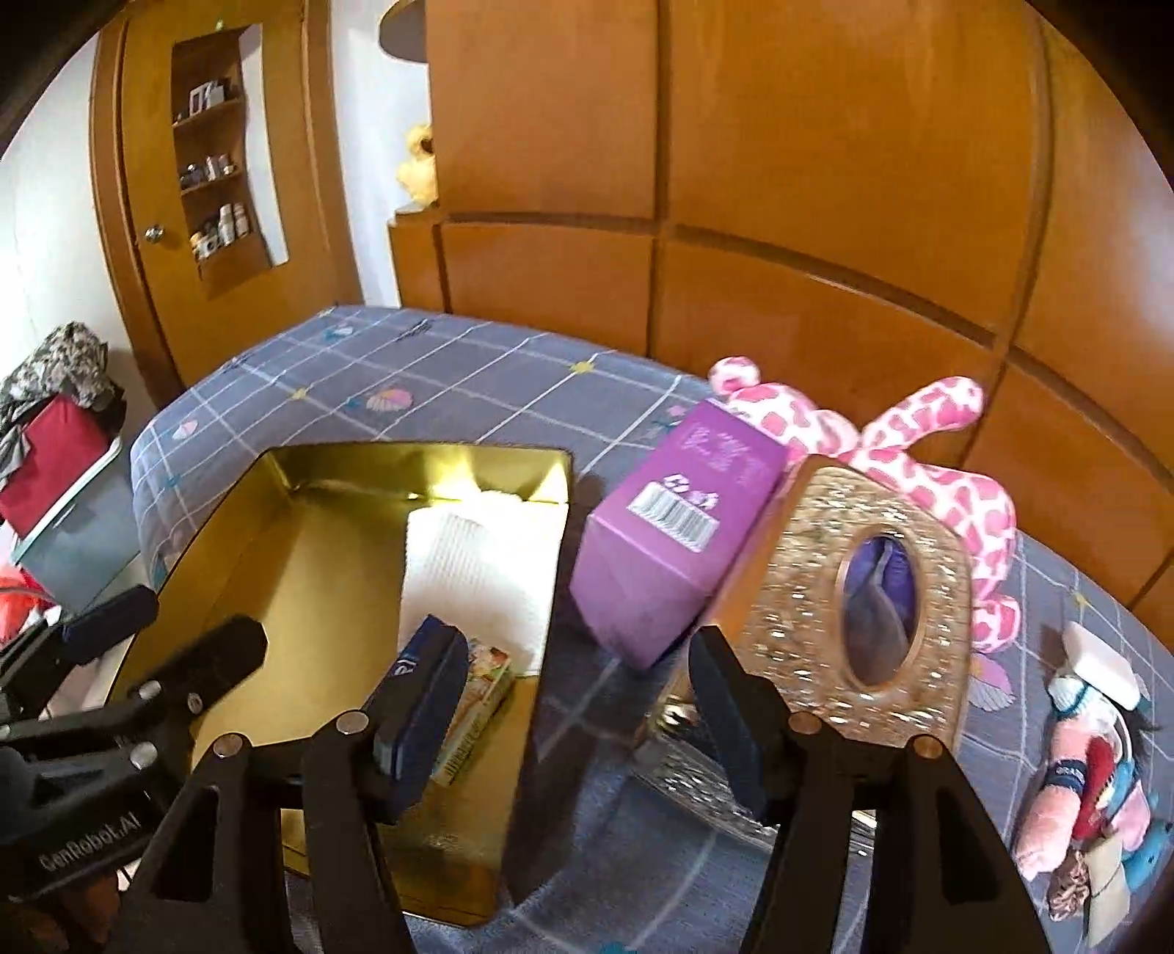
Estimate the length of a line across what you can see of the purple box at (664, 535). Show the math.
Actual span ≈ 14.3 cm
Edge pixels: (595, 639), (743, 419)
Span in the image = √((743 − 595)² + (639 − 419)²) = 265 px
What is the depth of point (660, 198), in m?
0.40
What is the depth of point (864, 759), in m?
0.06
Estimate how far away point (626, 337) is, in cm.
53.4
